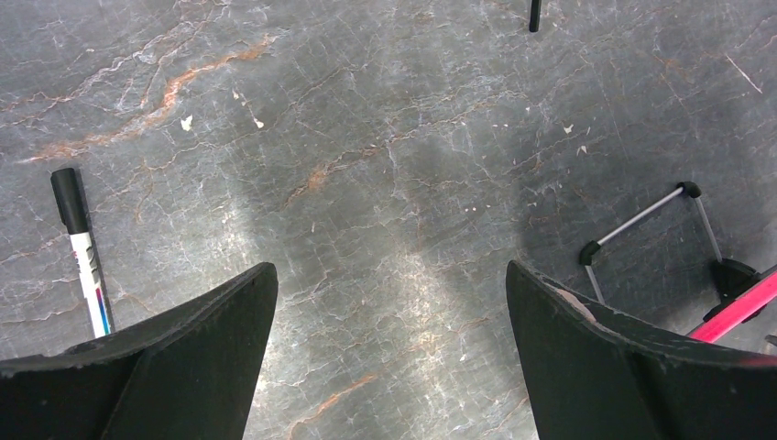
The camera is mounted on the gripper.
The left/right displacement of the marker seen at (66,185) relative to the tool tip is 20 centimetres to the left.
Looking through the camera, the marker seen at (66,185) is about 25 centimetres away.
